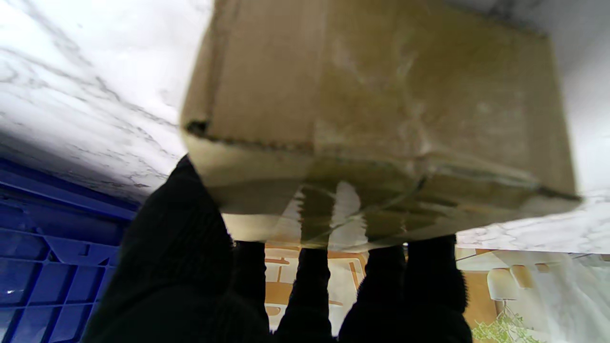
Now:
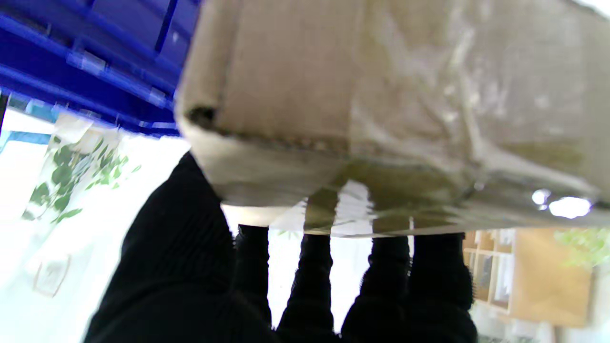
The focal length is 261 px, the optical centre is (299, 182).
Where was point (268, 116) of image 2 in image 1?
moved
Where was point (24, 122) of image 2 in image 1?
out of view
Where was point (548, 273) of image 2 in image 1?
out of view
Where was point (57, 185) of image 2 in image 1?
out of view
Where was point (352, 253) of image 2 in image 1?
out of view
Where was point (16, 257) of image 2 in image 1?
out of view
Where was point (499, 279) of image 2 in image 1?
out of view
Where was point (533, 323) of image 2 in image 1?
out of view
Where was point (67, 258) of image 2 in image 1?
out of view
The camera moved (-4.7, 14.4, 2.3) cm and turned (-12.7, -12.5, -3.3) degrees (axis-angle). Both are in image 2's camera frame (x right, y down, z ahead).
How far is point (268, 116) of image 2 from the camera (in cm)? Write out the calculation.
In image 1: it moved, so can't triangulate
Depth by eye ≈ 4.7 cm
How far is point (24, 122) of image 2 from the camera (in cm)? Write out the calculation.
In image 1: out of view, so can't triangulate
Depth by eye ≈ 163.6 cm
